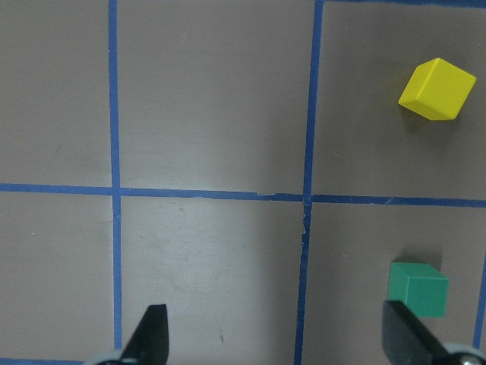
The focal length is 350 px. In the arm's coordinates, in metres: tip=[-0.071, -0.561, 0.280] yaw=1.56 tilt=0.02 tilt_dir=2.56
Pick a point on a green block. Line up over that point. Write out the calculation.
Green block: pixel (415, 284)
Where the gripper would land: (253, 207)
Offset right in the picture ≈ 0.187 m
Offset up in the picture ≈ -0.088 m
Picture right, in the arm's axes = (cos(yaw), sin(yaw)) = (cos(1.56), sin(1.56)) = (0.011, 1.000)
Picture up, in the arm's axes = (-sin(yaw), cos(yaw)) = (-1.000, 0.011)
Move = offset right · picture right + offset up · picture up = 0.187 · (0.011, 1.000) + (-0.088) · (-1.000, 0.011) = (0.090, 0.186) m
Target = tip + move = (-0.071, -0.561) + (0.090, 0.186) = (0.019, -0.375) m
Distance to move = √(0.090² + 0.186²) = 0.207 m
Lined up to begin with (within 0.02 m)? 0.207 ≥ 0.02, so no
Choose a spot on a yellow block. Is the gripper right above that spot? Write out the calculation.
Yellow block: pixel (437, 89)
Where the gripper would land: (253, 207)
Offset right in the picture ≈ 0.201 m
Offset up in the picture ≈ 0.134 m
Picture right, in the arm's axes = (cos(yaw), sin(yaw)) = (cos(1.56), sin(1.56)) = (0.011, 1.000)
Picture up, in the arm's axes = (-sin(yaw), cos(yaw)) = (-1.000, 0.011)
Move = offset right · picture right + offset up · picture up = 0.201 · (0.011, 1.000) + 0.134 · (-1.000, 0.011) = (-0.132, 0.202) m
Target = tip + move = (-0.071, -0.561) + (-0.132, 0.202) = (-0.203, -0.359) m
Distance to move = √((-0.132)² + 0.202²) = 0.241 m
Lined up (within 0.02 m)? 0.241 ≥ 0.02, so no
